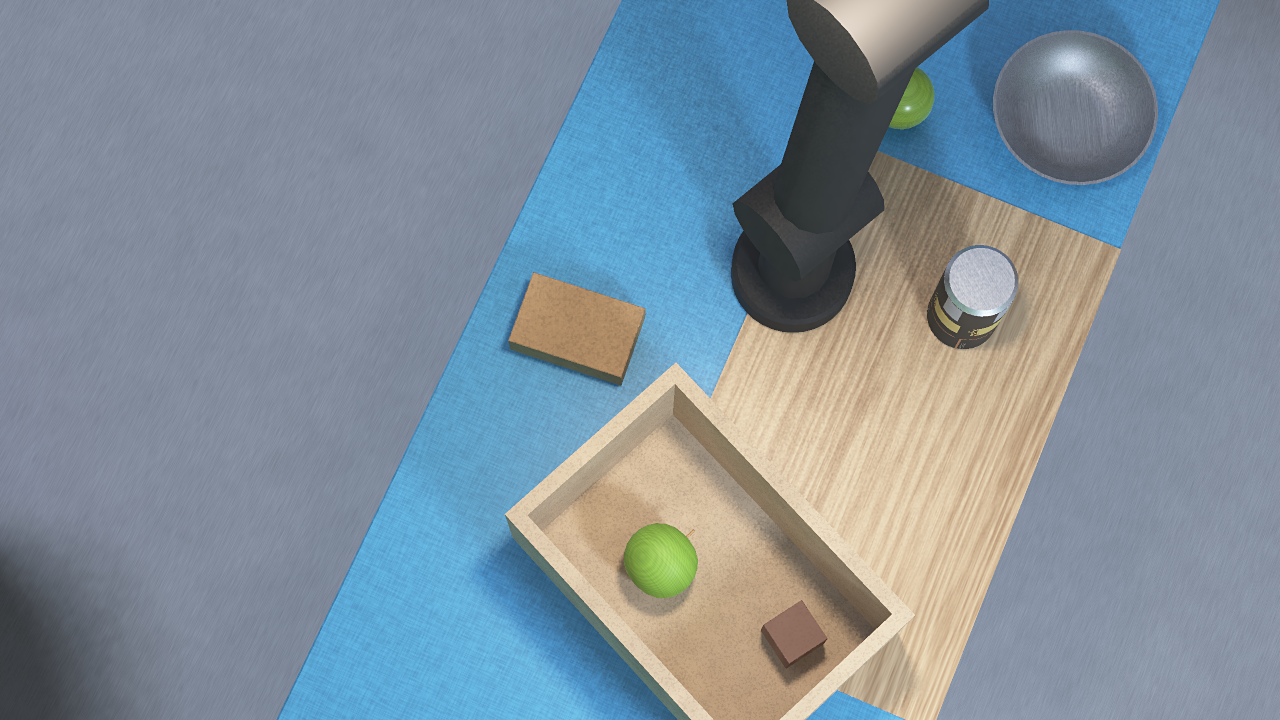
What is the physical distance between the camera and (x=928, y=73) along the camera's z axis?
2036 millimetres

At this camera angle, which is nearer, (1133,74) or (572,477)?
(572,477)

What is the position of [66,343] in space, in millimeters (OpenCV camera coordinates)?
(-770, -22, 2819)

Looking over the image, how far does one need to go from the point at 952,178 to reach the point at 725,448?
1.213ft

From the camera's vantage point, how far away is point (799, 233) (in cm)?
174.3

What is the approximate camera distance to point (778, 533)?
6.291ft

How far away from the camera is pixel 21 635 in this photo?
8.925 ft

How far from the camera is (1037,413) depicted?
1949mm

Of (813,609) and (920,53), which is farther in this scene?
(813,609)

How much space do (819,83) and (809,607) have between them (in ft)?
2.007

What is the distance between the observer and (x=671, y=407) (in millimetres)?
1912

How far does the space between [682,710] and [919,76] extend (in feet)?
2.107

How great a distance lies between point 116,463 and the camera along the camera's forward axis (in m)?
2.778

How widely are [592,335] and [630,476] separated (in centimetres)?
13.4

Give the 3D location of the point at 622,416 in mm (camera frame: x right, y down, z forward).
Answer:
(-15, 49, 1825)

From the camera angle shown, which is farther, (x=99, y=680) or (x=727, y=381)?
(x=99, y=680)

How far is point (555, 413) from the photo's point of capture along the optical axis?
76.78 inches
